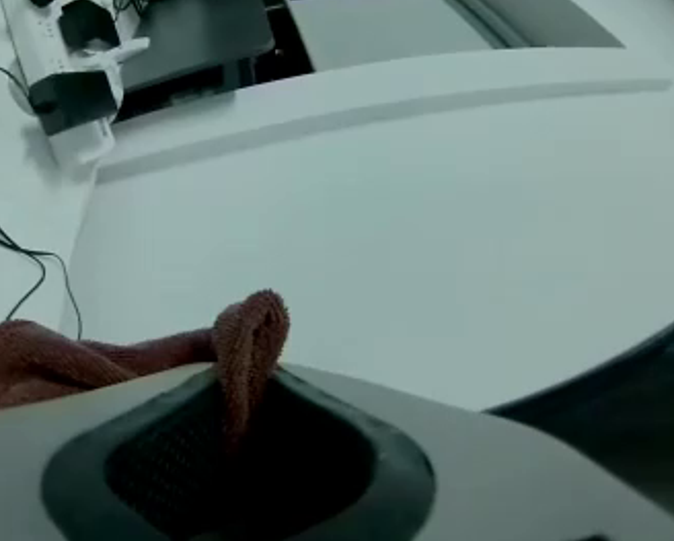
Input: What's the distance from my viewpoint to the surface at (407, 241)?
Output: 35.7 cm
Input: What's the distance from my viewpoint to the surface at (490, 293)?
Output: 34.2 cm
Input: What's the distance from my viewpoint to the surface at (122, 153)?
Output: 35.9 cm
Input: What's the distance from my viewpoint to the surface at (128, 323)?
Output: 30.8 cm
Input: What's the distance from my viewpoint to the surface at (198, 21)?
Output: 36.0 cm
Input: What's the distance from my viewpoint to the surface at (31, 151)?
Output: 18.5 cm
